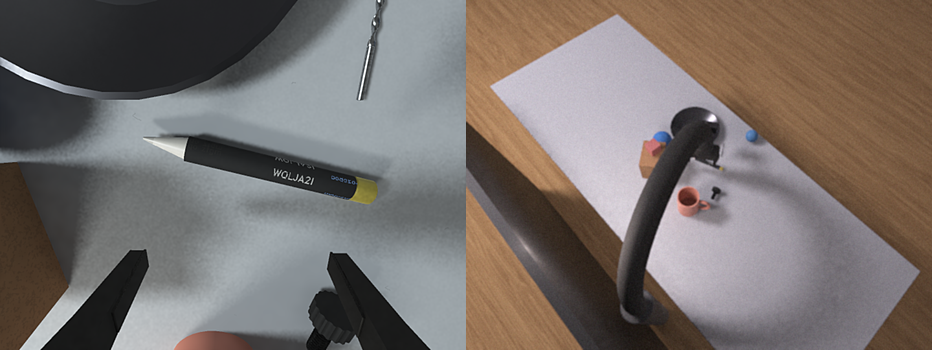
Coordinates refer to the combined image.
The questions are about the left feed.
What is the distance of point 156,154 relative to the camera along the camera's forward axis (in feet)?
0.444

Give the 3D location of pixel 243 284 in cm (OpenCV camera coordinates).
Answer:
(0.7, 7.3, 16.8)

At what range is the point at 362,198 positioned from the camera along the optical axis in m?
0.130

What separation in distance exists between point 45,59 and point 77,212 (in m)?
0.086

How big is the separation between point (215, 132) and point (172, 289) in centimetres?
11.2

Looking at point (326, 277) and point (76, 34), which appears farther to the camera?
point (326, 277)

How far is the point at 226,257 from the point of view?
0.525ft

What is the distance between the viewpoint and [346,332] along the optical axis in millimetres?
144

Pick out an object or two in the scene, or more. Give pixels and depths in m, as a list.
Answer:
- marker [269,168]: 0.124 m
- bolt [328,321]: 0.146 m

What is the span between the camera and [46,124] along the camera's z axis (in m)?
0.130

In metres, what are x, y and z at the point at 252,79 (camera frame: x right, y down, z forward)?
(0.009, -0.046, 0.121)

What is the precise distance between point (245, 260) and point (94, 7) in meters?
0.152

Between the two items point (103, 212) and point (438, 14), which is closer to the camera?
point (438, 14)

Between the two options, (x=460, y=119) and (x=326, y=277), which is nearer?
(x=460, y=119)

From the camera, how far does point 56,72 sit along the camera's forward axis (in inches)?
3.94

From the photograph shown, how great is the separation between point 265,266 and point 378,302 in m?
0.091

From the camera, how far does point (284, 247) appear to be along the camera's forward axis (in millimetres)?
157

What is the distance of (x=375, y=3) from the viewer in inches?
4.28
